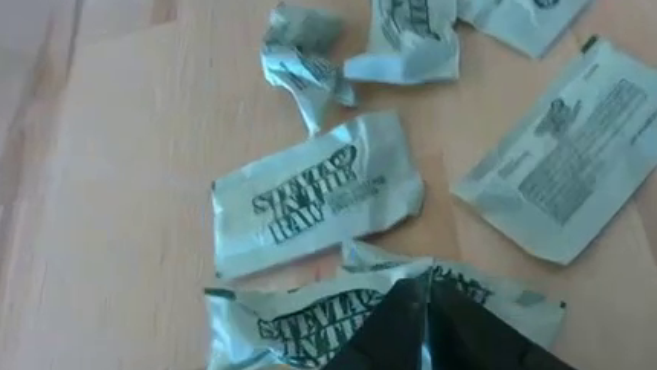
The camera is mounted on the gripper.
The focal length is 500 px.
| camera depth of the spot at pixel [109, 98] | 185 mm. |
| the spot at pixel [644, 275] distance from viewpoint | 104 mm. |
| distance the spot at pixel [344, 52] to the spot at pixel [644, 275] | 107 mm. |
